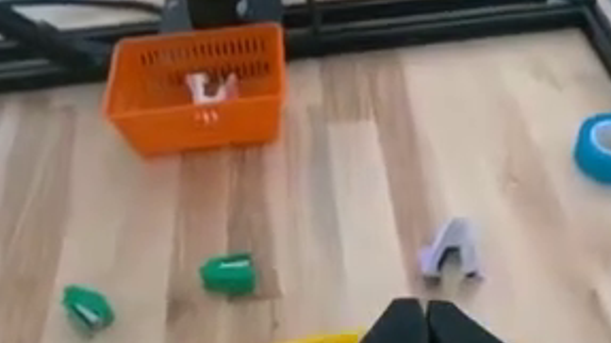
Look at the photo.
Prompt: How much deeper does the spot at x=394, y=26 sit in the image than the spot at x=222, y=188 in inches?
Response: 4.7 in

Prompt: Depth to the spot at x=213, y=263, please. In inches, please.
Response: 20.0 in

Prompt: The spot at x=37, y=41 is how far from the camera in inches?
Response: 26.8 in

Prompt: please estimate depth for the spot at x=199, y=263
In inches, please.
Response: 20.9 in

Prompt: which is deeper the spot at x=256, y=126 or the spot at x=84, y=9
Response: the spot at x=84, y=9

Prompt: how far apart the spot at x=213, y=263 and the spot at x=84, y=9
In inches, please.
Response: 16.9 in

